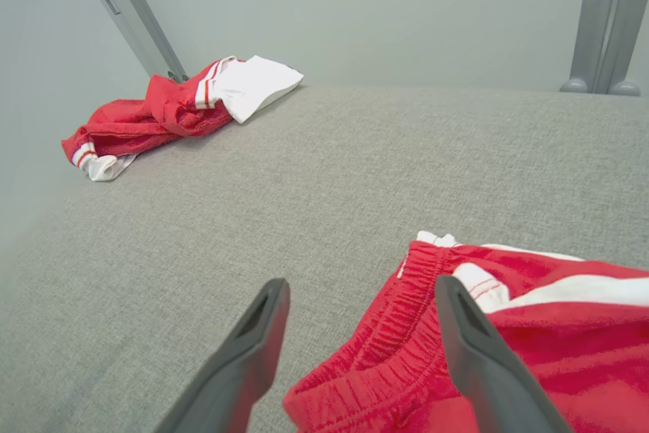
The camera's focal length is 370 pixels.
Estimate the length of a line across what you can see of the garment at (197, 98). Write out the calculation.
Actual span ~ 27.6 cm
Edge pixels: (66, 156), (278, 63)
Span in the image = sqrt((278 - 66)**2 + (156 - 63)**2) = 232 px
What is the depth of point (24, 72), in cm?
70.8
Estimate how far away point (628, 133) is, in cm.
25.2
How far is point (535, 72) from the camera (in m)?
0.568
